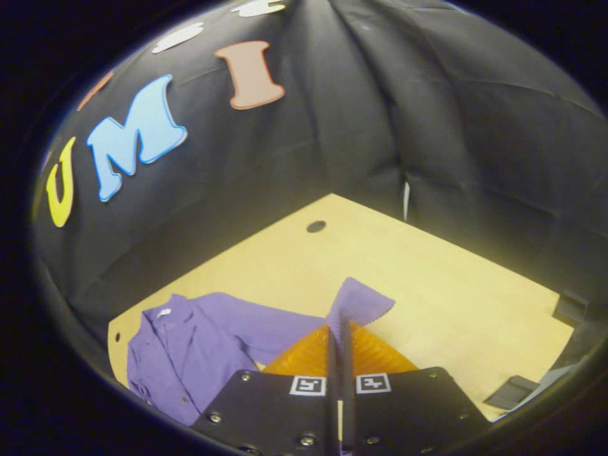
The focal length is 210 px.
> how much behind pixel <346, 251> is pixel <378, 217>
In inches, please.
2.4 inches.
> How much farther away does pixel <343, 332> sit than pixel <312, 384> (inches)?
Estimated 2.3 inches.
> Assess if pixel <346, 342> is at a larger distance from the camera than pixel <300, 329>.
No.
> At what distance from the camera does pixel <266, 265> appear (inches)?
Roughly 17.9 inches from the viewpoint.
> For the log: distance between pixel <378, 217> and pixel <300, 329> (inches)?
It comes to 13.3 inches.
